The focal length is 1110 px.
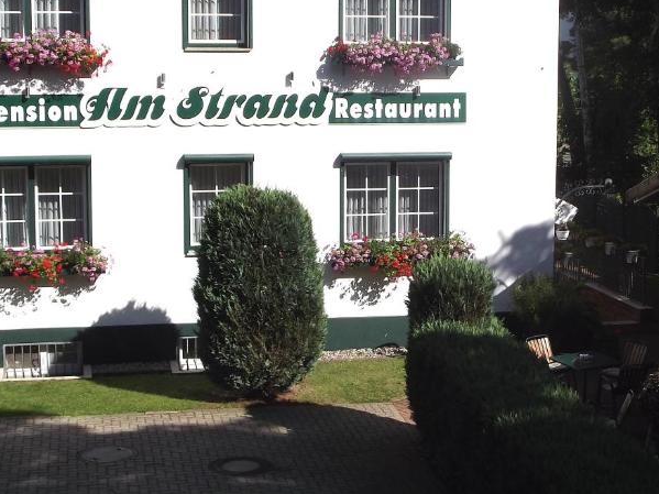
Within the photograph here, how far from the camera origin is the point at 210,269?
15627mm

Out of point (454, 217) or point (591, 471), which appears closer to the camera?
point (591, 471)

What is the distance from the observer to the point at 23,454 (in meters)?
14.0

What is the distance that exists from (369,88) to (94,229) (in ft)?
16.5

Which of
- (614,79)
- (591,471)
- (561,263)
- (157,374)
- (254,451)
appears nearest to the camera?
(591,471)

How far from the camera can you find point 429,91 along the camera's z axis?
61.0ft

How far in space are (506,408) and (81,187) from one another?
9869 millimetres

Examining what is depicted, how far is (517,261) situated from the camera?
19361 millimetres

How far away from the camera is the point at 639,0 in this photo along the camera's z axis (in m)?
30.8

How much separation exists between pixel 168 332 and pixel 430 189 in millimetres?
5020

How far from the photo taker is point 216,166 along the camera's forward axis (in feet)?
59.9

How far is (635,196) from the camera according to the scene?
1665 centimetres

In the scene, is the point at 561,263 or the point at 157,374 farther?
the point at 561,263

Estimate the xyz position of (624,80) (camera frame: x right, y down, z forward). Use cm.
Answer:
(892, -502, 3315)

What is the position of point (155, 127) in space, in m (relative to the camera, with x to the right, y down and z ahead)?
(-2.78, -1.92, 17.84)

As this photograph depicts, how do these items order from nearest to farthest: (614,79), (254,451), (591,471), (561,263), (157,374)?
(591,471) → (254,451) → (157,374) → (561,263) → (614,79)

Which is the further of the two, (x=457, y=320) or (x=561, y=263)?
(x=561, y=263)

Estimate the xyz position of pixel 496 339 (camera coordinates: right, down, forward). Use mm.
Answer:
(1911, 1054, 12711)

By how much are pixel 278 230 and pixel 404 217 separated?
404 cm

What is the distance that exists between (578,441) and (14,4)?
12.2 metres

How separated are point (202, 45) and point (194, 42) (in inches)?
6.1

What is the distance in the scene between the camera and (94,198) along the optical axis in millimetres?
17778

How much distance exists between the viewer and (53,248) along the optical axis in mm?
17590
